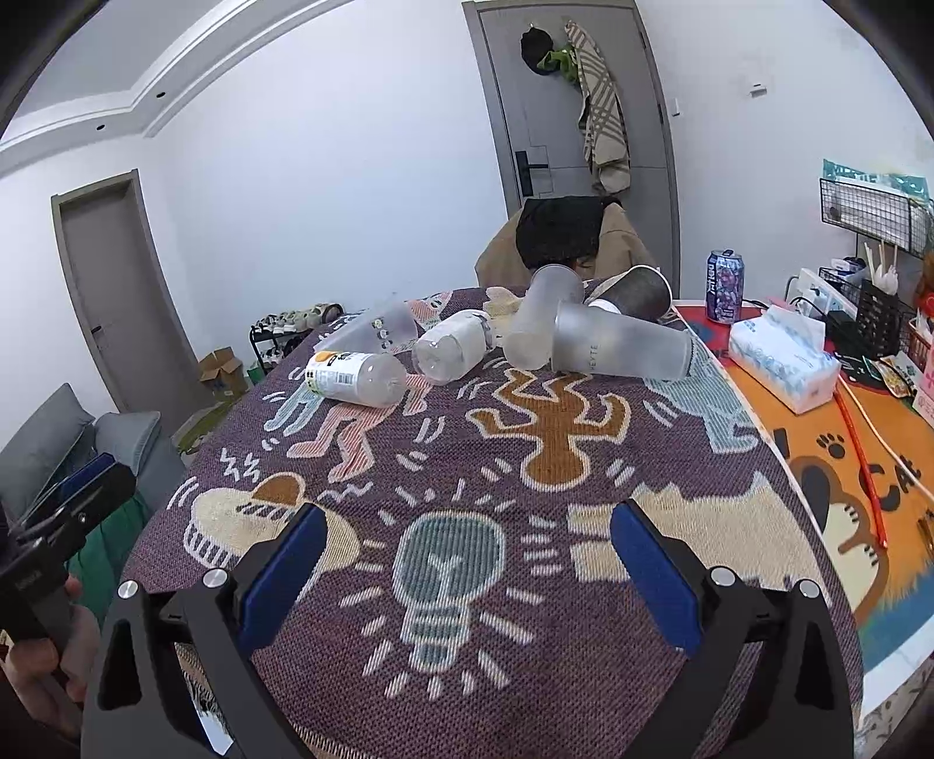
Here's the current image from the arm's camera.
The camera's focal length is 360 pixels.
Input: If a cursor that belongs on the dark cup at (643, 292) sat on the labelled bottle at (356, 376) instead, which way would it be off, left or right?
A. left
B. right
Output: A
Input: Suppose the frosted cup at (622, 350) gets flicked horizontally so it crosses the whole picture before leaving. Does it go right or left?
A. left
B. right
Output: A
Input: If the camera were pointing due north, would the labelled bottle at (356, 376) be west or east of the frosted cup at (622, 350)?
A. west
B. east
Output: A
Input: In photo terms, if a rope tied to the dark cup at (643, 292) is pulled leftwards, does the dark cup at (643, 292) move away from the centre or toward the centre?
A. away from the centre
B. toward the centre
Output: B
